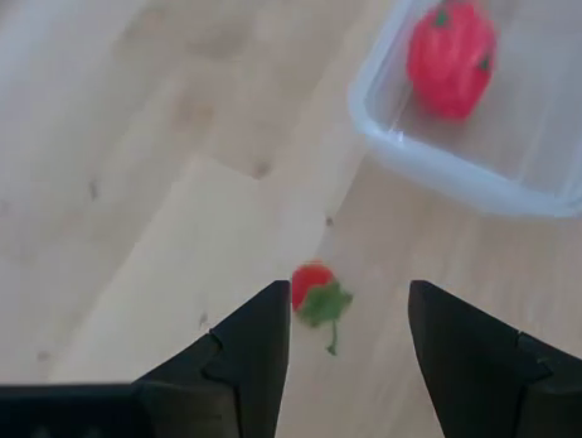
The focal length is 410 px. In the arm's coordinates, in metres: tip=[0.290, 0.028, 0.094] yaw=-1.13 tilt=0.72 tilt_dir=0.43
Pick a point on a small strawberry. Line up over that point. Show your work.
Small strawberry: pixel (319, 298)
Going straight down, the gripper lands at: (335, 342)
Gap right in the picture ≈ -0.008 m
Gap up in the picture ≈ 0.019 m
Picture right, in the arm's axes = (cos(yaw), sin(yaw)) = (cos(-1.13), sin(-1.13)) = (0.427, -0.904)
Picture up, in the arm's axes = (-sin(yaw), cos(yaw)) = (0.904, 0.427)
Move = gap right × picture right + gap up × picture up = -0.008 × (0.427, -0.904) + 0.019 × (0.904, 0.427) = (0.014, 0.015) m
New position = tip + move = (0.290, 0.028) + (0.014, 0.015) = (0.304, 0.043) m
Distance to move = √(0.014² + 0.015²) = 0.021 m
Lined up already (within 0.02 m)? 0.021 ≥ 0.02, so no
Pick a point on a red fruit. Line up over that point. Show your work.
Red fruit: pixel (454, 39)
Going straight down, the gripper lands at: (335, 342)
Gap right in the picture ≈ 0.060 m
Gap up in the picture ≈ 0.144 m
Picture right, in the arm's axes = (cos(yaw), sin(yaw)) = (cos(-1.13), sin(-1.13)) = (0.427, -0.904)
Picture up, in the arm's axes = (-sin(yaw), cos(yaw)) = (0.904, 0.427)
Move = gap right × picture right + gap up × picture up = 0.060 × (0.427, -0.904) + 0.144 × (0.904, 0.427) = (0.156, 0.007) m
New position = tip + move = (0.290, 0.028) + (0.156, 0.007) = (0.446, 0.035) m
Distance to move = √(0.156² + 0.007²) = 0.156 m
Lined up already (within 0.02 m)? 0.156 ≥ 0.02, so no
